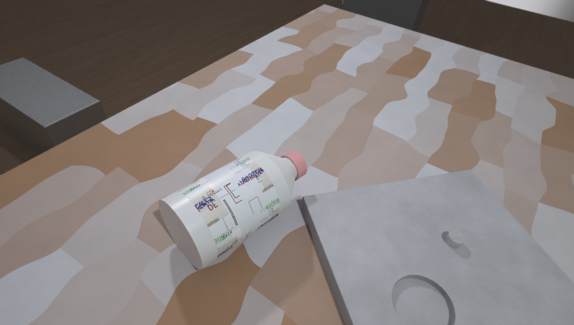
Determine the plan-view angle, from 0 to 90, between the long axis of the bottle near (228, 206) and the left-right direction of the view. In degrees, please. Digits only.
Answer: 43
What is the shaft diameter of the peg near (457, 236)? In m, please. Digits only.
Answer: 0.015
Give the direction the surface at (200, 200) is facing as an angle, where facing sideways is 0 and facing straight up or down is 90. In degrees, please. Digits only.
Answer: 82
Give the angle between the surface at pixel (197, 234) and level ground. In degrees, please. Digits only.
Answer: 46
